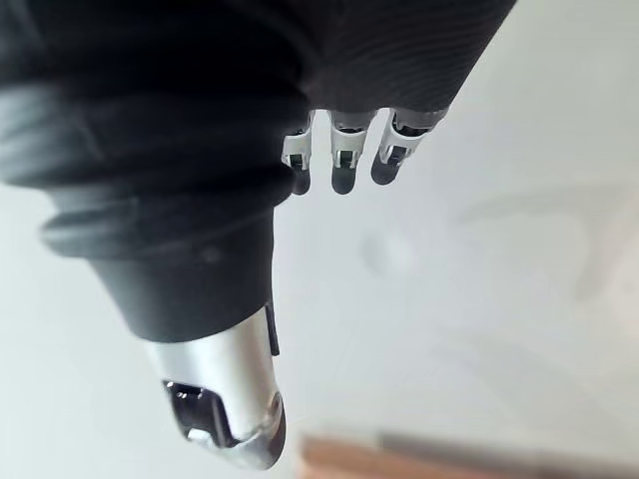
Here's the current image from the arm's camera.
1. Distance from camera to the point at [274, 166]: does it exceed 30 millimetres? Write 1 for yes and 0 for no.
1
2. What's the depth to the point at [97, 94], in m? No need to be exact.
0.04 metres
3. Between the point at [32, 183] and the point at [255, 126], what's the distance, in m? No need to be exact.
0.04 metres
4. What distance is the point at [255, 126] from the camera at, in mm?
52 millimetres
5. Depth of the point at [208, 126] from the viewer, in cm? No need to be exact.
5 centimetres
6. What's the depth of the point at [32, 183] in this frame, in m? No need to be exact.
0.05 metres
